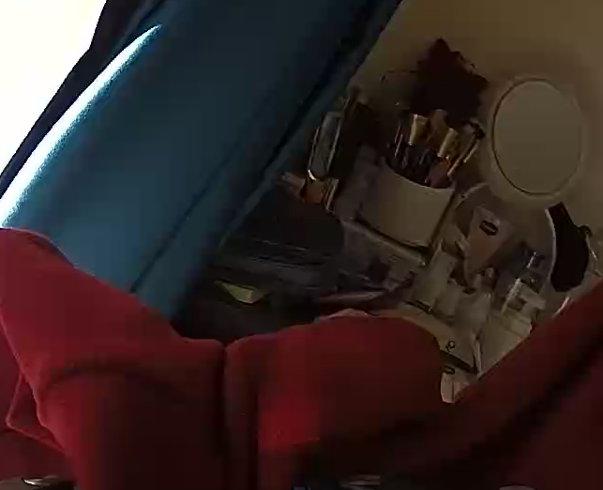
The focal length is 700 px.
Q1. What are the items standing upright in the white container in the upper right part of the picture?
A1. They are makeup brushes.

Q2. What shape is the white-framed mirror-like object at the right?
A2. Round or oval

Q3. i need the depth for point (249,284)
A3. It's roughly 73.7 centimeters from the lens.

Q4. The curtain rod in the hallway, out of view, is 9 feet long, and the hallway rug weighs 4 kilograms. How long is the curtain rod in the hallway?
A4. 9 feet

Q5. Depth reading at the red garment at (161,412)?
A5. Its depth is about 11.2 centimeters.

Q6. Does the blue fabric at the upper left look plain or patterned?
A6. Plain

